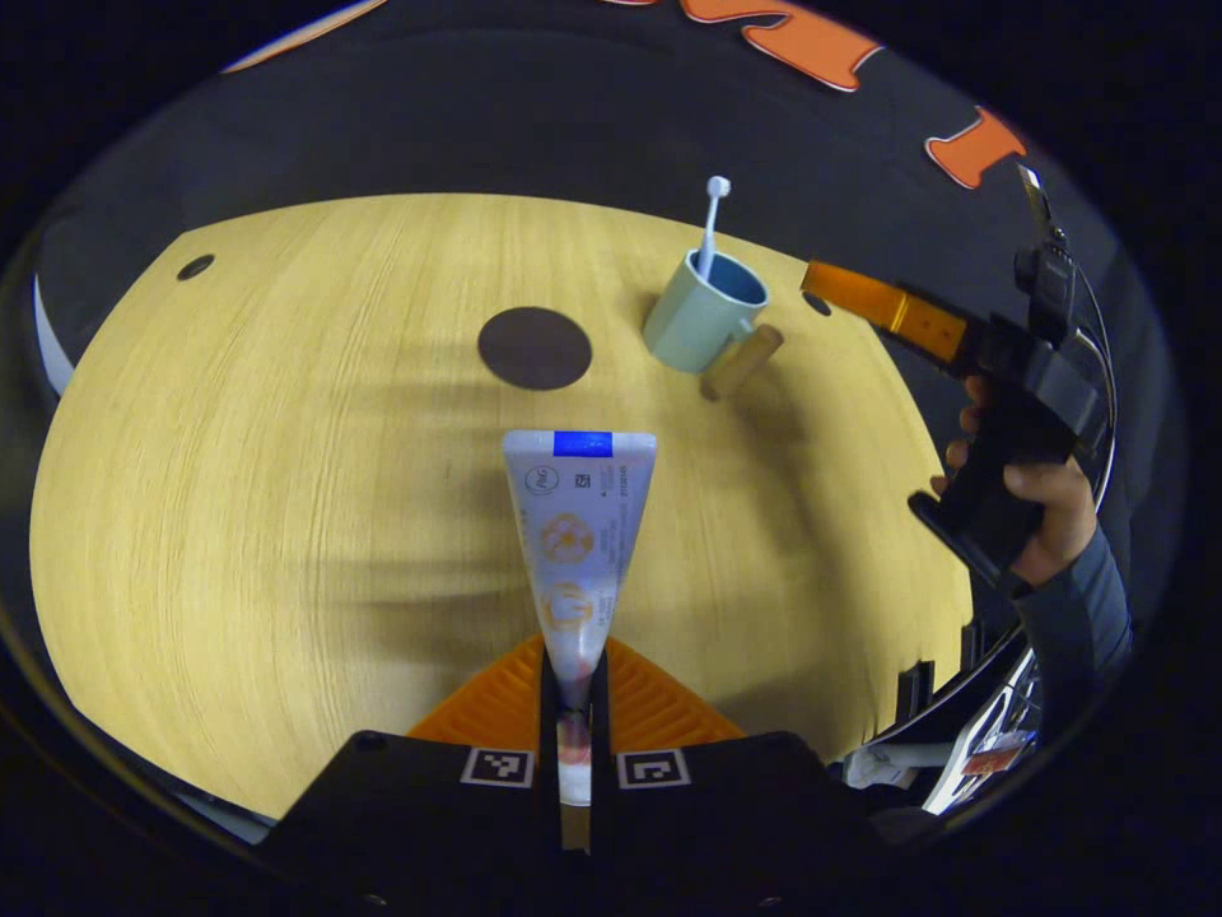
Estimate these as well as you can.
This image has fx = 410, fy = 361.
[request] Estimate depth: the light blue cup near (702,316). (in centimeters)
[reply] Estimated at 28.3 centimeters.
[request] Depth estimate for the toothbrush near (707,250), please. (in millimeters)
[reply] Close to 271 millimeters.
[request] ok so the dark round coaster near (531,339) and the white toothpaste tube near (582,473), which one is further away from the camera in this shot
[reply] The dark round coaster is deeper.
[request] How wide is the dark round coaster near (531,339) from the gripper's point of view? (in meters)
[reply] 0.091 meters, roughly.
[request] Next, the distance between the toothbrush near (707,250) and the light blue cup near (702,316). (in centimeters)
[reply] 6.7 centimeters
